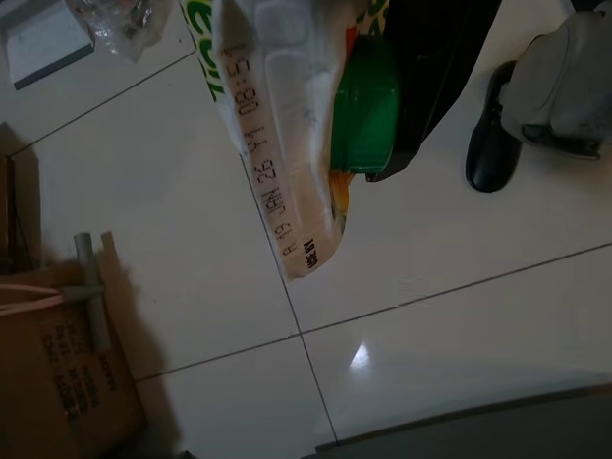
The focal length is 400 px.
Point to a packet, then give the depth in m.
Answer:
(284, 119), 0.062 m

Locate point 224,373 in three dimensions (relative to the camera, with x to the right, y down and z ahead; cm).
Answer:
(-15.5, 27.5, 76.0)

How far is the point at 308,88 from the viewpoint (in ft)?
0.20

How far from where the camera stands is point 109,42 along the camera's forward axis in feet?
2.44

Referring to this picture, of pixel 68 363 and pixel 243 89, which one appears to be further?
pixel 68 363

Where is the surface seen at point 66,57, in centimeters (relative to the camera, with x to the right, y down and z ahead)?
(-47.5, -34.1, 77.7)

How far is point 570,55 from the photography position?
292 mm

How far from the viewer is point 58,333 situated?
68.9 cm

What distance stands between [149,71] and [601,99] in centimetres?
71.4

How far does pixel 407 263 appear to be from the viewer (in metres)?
0.64

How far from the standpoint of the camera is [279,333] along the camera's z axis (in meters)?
0.72

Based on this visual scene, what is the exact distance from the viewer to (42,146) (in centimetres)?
81.1

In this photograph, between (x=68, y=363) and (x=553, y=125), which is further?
(x=68, y=363)

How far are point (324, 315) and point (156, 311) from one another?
1.115 ft

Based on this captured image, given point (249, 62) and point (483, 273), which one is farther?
point (483, 273)

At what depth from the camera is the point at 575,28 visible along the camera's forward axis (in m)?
0.29

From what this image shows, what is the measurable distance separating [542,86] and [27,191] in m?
0.93

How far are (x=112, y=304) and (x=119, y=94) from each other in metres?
0.41
